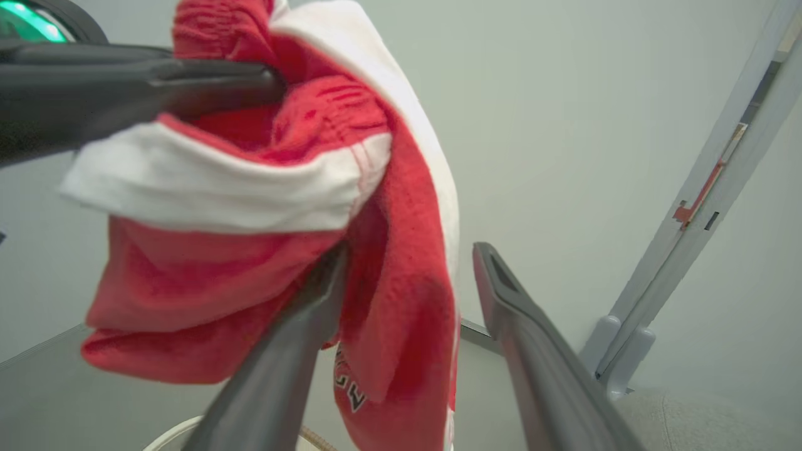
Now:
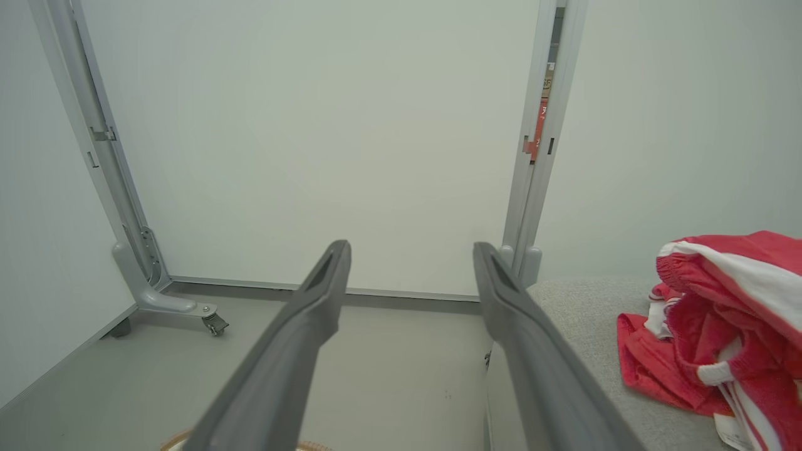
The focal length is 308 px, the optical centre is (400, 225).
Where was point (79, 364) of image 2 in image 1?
hidden
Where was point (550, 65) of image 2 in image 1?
[742, 126]
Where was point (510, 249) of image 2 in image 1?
[617, 321]
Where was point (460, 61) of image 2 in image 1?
[628, 98]
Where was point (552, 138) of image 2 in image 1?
[717, 212]
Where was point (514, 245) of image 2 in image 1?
[622, 318]
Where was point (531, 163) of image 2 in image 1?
[678, 233]
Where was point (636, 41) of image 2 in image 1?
out of view
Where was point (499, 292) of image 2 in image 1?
on the gripper
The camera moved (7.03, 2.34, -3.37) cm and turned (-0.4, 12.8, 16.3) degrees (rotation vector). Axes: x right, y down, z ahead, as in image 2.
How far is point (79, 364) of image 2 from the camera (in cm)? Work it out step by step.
In image 1: hidden, so can't triangulate
Depth ≈ 70.1 cm
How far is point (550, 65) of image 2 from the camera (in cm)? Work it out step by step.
In image 1: (742, 126)
Lens distortion: too large to triangulate
Depth ≈ 60.6 cm
